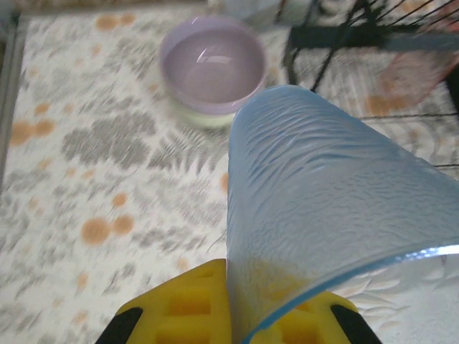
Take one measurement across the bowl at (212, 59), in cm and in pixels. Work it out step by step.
Real size ≈ 15.0 cm
Opposite edges: (166, 88), (263, 51)
Apparent size = √((263 − 166)² + (88 − 51)²) = 104 px
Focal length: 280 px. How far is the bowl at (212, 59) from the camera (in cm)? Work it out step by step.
Distance = focal length × real size ÷ apparent size = 280 × 15.0 ÷ 104 = 40.4 cm
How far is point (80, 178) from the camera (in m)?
0.432
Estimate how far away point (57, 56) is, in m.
0.510
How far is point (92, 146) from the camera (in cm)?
45.1
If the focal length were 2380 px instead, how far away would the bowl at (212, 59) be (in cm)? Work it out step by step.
Distance = focal length × real size ÷ apparent size = 2380 × 15.0 ÷ 104 = 343.3 cm
